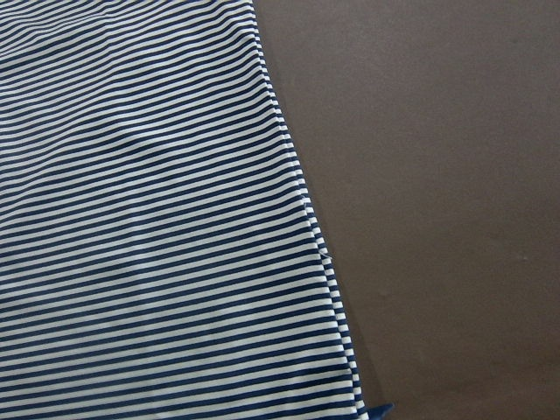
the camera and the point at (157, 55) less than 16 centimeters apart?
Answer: no
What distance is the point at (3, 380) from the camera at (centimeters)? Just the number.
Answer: 26
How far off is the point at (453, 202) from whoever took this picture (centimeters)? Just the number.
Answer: 23
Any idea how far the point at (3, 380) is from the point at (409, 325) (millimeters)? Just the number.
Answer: 257
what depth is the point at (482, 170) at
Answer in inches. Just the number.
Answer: 9
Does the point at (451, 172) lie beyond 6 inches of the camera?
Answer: yes
